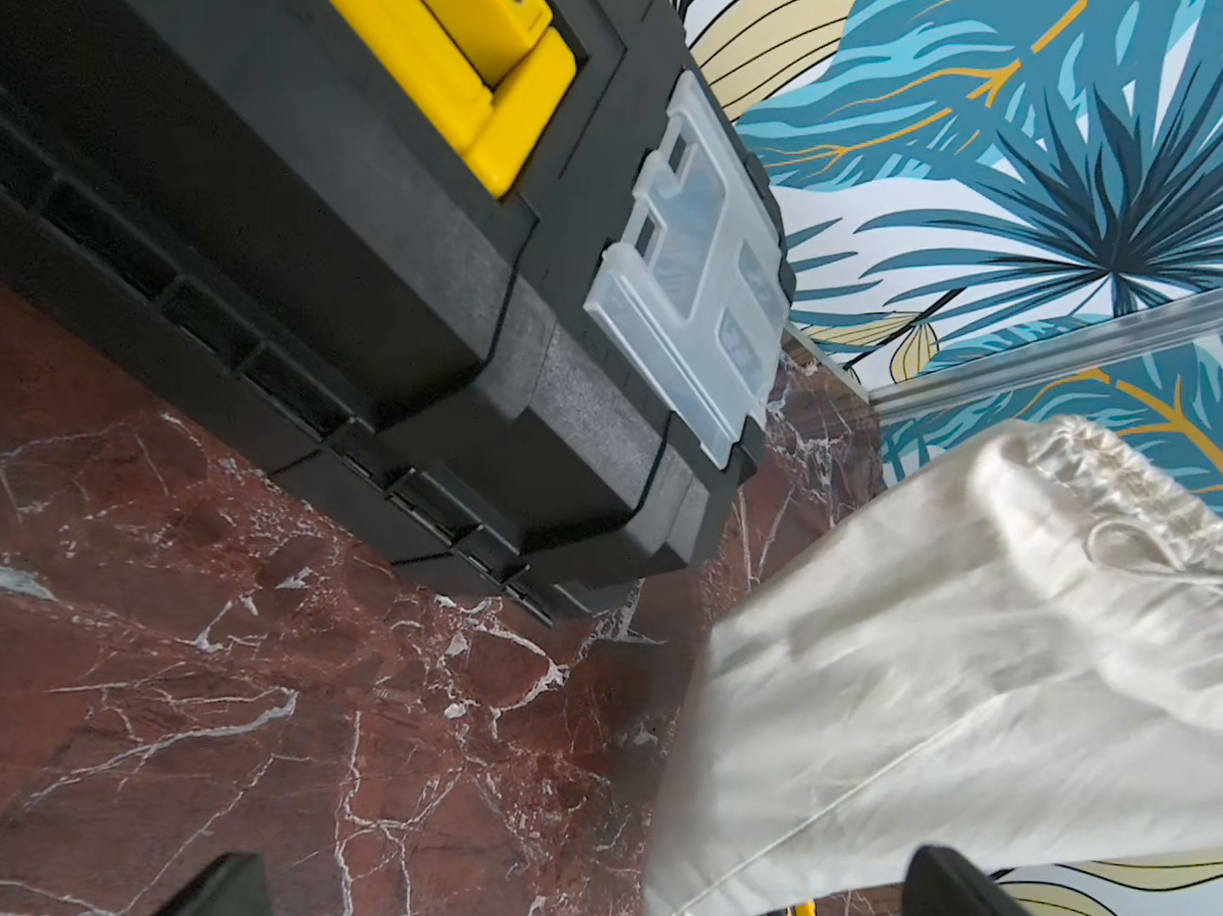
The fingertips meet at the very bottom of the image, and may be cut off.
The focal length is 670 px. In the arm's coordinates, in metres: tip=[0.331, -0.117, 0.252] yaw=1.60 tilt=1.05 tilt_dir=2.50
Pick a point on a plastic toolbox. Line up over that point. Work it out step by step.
Plastic toolbox: at (98, 85)
Spot straight below the gripper: (115, 771)
Gap right in the picture ≈ -0.062 m
Gap up in the picture ≈ 0.148 m
Picture right, in the arm's axes = (cos(yaw), sin(yaw)) = (cos(1.60), sin(1.60)) = (-0.029, 1.000)
Picture up, in the arm's axes = (-sin(yaw), cos(yaw)) = (-1.000, -0.029)
Move = gap right × picture right + gap up × picture up = -0.062 × (-0.029, 1.000) + 0.148 × (-1.000, -0.029) = (-0.146, -0.066) m
New position = tip + move = (0.331, -0.117) + (-0.146, -0.066) = (0.185, -0.183) m
Length of the move = √((-0.146)² + (-0.066)²) = 0.160 m
Lined up before moving (within 0.02 m)? 0.160 ≥ 0.02, so no
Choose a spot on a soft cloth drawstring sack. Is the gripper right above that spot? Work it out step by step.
Soft cloth drawstring sack: at (1039, 672)
Spot straight below the gripper: (115, 771)
Gap right in the picture ≈ 0.218 m
Gap up in the picture ≈ 0.032 m
Picture right, in the arm's axes = (cos(yaw), sin(yaw)) = (cos(1.60), sin(1.60)) = (-0.029, 1.000)
Picture up, in the arm's axes = (-sin(yaw), cos(yaw)) = (-1.000, -0.029)
Move = gap right × picture right + gap up × picture up = 0.218 × (-0.029, 1.000) + 0.032 × (-1.000, -0.029) = (-0.038, 0.217) m
New position = tip + move = (0.331, -0.117) + (-0.038, 0.217) = (0.293, 0.100) m
Length of the move = √((-0.038)² + 0.217²) = 0.220 m
Lined up (within 0.02 m)? 0.220 ≥ 0.02, so no
